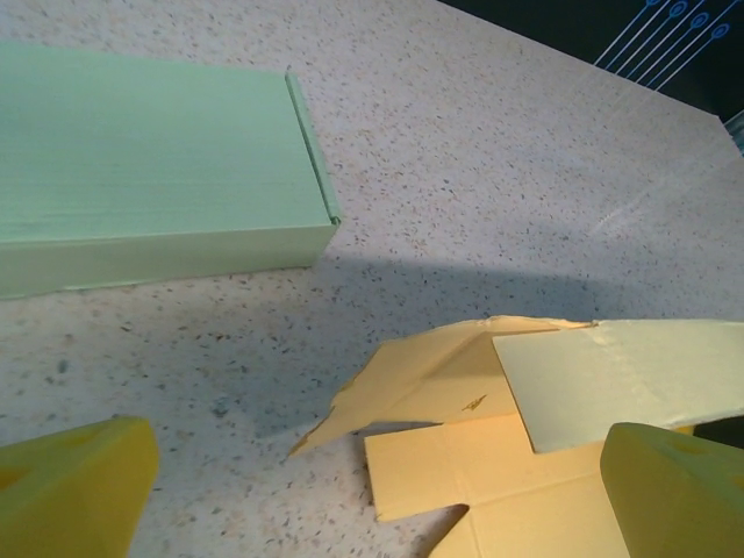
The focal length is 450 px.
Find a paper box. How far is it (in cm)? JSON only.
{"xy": [148, 169], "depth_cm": 19.1}
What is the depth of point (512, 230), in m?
0.334
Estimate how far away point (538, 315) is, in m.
0.302
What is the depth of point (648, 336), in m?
0.158
